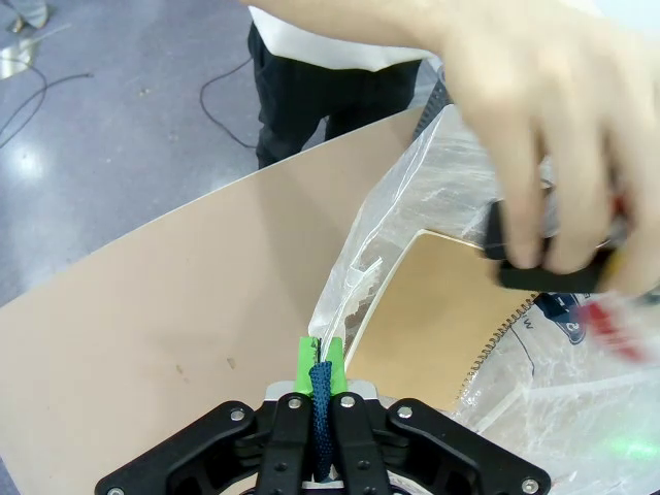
### Estimate the distance from the camera to point (138, 43). Measure in mm. Answer in a sentence.
That's 1508 mm.

### Can you tell me whether point (50, 48) or the blue strap at (322, 407) is closer to the camera? Answer in a sentence.
The blue strap at (322, 407) is closest.

### depth from camera for point (220, 350)
Measure in mm. Tell me briefly.
391 mm, roughly.

### Quick one: depth of point (245, 434) in mm? Answer in a sentence.
I'd say 94 mm.

### Point (43, 46): more than 860 mm from the lens or not?
Yes

### whether point (279, 184) is farther from the viewer than point (68, 259)
No

